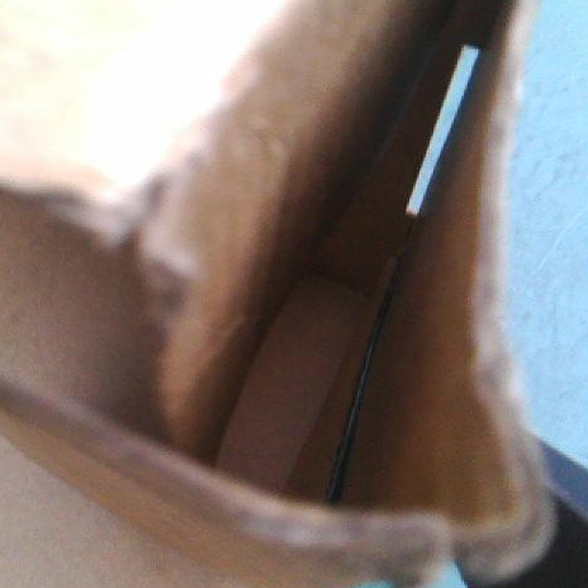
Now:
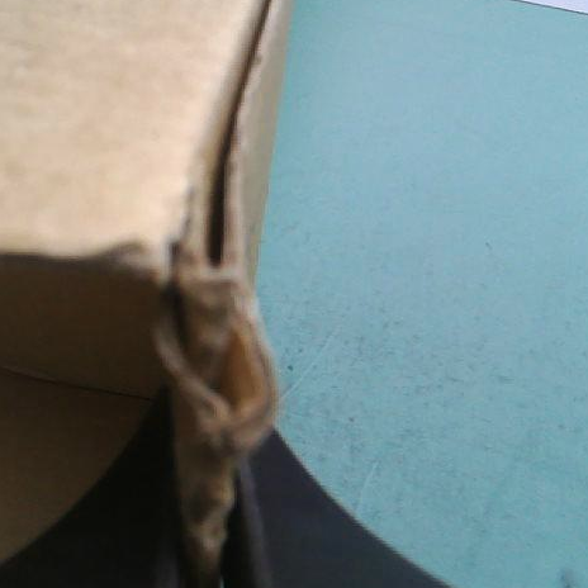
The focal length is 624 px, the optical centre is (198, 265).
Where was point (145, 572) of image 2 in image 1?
on the gripper
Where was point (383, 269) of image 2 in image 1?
out of view
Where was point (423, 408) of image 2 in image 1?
out of view
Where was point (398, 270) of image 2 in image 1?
out of view
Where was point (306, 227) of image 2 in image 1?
out of view
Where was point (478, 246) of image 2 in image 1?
out of view
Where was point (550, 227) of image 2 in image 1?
out of view
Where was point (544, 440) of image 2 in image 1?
out of view
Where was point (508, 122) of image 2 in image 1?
out of view
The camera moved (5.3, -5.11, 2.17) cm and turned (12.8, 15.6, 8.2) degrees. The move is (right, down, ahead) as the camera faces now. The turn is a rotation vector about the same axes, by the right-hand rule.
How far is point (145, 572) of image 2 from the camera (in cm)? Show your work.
Same point in image 1: it moves with the camera, so can't triangulate
Depth by eye ~ 6.3 cm
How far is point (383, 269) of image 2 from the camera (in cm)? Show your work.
Same point in image 1: out of view, so can't triangulate
Depth by eye ~ 29.1 cm
